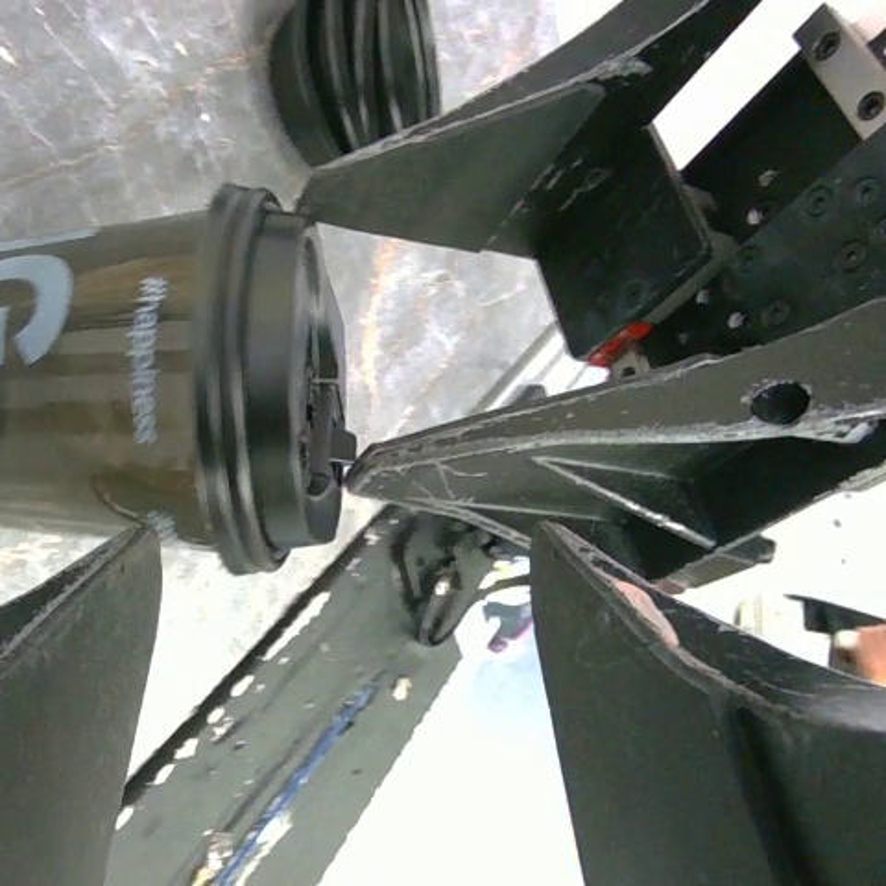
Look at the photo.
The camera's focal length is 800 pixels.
So is the black lid at <277, 443> left of the fingers, or right of them?

My answer: left.

What is the forward (approach-axis) distance from the jaw tips to the black lid at <277, 443> in millimetres?

Close to 14 millimetres.

